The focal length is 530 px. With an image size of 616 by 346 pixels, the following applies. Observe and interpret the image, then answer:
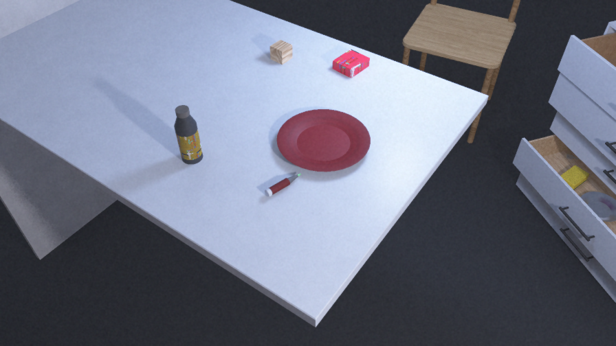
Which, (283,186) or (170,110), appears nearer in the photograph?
(283,186)

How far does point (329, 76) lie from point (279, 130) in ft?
0.91

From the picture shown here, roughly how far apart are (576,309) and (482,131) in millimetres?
1006

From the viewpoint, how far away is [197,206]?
1147mm

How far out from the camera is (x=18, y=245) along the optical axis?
85.82 inches

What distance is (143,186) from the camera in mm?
1190

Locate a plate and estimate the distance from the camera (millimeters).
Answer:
(323, 140), 1290 millimeters

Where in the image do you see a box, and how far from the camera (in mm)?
(350, 63), 1476 mm

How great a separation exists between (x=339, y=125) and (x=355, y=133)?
0.05 meters

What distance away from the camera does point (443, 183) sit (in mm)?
2416

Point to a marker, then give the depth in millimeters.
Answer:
[280,185], 1168 millimeters

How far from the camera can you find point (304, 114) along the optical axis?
1343 millimetres

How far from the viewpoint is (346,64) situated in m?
1.47

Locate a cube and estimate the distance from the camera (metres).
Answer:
[281,51], 1.491 metres

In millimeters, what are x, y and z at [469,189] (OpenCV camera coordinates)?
(724, 73, 2391)

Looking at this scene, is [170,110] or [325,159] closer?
[325,159]

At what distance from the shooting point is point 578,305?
1.98 meters

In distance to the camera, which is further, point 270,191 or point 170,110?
point 170,110

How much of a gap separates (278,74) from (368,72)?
25.3 cm

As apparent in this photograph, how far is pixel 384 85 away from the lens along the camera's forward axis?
4.763ft

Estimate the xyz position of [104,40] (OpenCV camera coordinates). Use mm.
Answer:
(-620, -404, 1618)
